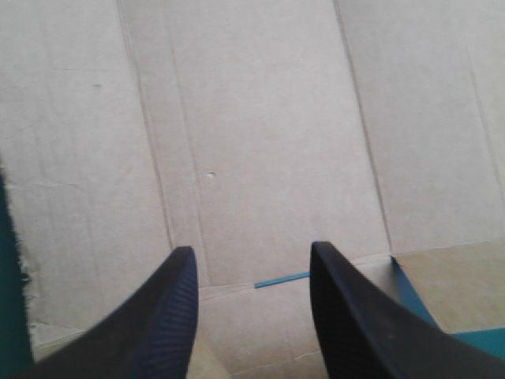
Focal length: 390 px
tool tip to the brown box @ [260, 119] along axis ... 21.7 cm
